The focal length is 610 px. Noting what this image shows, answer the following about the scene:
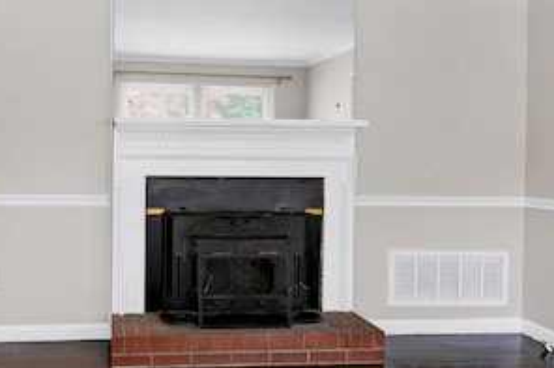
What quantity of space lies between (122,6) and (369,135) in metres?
1.74

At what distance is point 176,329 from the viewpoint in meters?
3.41

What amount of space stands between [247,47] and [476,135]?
159cm

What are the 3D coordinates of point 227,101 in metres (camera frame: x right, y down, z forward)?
(-0.31, -0.50, 3.65)

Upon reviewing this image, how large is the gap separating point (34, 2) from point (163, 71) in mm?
877

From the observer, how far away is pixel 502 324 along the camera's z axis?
14.1 feet

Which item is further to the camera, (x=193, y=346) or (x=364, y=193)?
(x=364, y=193)

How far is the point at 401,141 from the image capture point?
4.08 m

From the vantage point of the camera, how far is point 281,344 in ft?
11.4

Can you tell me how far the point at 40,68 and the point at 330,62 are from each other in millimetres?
1777

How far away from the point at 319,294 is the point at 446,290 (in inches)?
33.4

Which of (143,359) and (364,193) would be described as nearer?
(143,359)

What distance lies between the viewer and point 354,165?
397 centimetres

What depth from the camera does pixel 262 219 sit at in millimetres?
3779

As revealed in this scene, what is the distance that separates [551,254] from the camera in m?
4.11

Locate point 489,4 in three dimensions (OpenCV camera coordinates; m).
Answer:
(1.31, -1.15, 4.14)

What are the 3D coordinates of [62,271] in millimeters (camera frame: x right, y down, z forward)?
(-1300, 538, 3532)

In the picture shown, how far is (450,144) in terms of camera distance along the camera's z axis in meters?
4.16

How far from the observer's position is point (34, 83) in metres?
3.39

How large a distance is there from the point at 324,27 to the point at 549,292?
212cm

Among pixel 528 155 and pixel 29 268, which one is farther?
pixel 528 155
